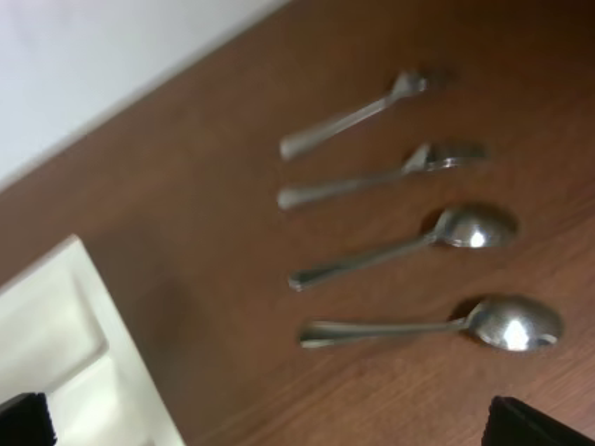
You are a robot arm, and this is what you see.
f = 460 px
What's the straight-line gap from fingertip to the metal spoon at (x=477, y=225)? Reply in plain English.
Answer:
The separation between the fingertips and the metal spoon at (x=477, y=225) measures 318 mm.
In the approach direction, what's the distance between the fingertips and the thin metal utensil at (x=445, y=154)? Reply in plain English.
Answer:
To be level with the thin metal utensil at (x=445, y=154), the gripper must still advance 320 mm.
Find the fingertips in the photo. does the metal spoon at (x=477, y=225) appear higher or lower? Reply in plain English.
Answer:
In the photo, the metal spoon at (x=477, y=225) appears higher than the fingertips.
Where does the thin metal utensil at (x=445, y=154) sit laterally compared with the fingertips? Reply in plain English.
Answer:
Relative to the jaws, the side-to-side position of the thin metal utensil at (x=445, y=154) is 156 mm to the right.
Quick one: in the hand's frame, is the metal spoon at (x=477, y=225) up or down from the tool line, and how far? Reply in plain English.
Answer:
The TCP, moving up or down in the end effector's frame to center on the metal spoon at (x=477, y=225), needs to go 59 mm down.
